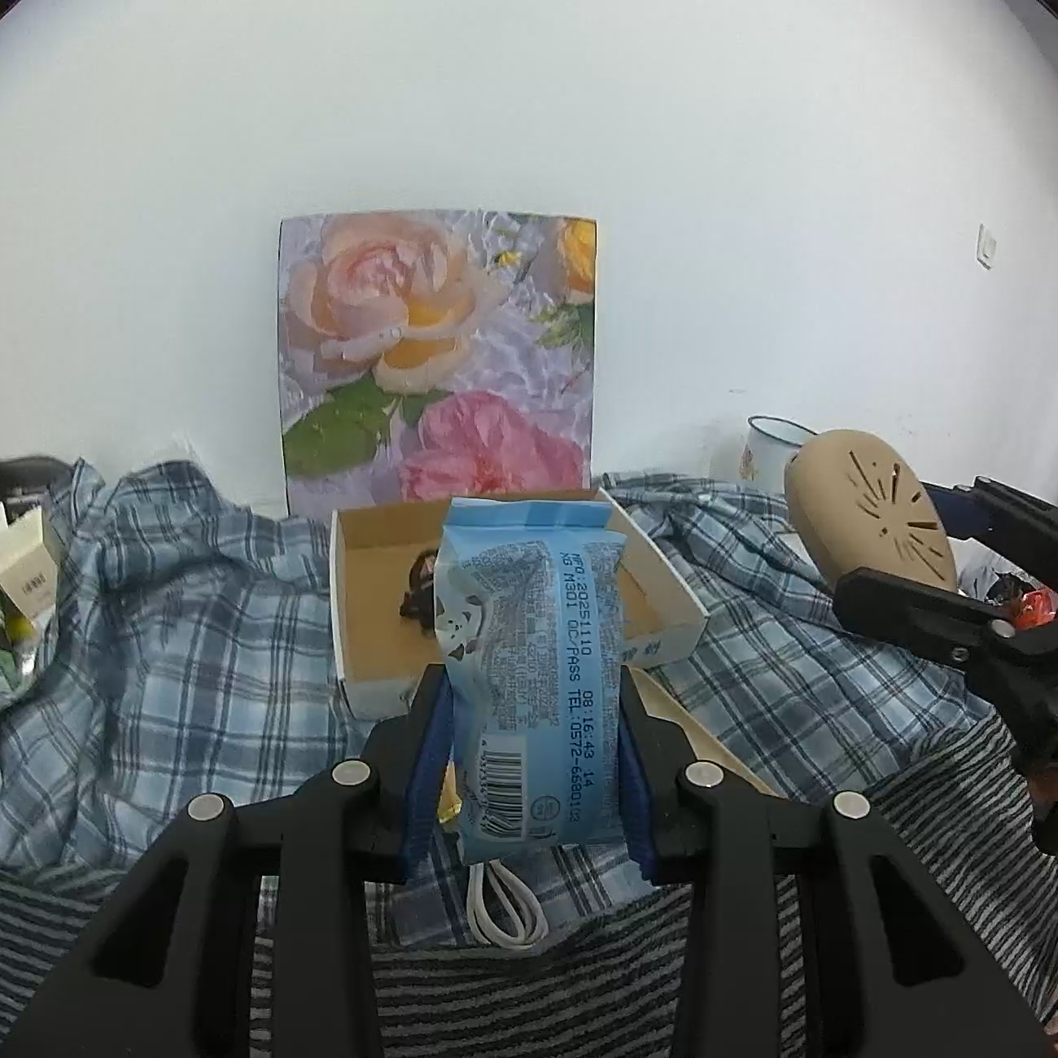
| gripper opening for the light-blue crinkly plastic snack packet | 0.034 meters. |
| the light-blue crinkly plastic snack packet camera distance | 0.098 meters. |
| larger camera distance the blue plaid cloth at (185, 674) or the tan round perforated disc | The blue plaid cloth. |
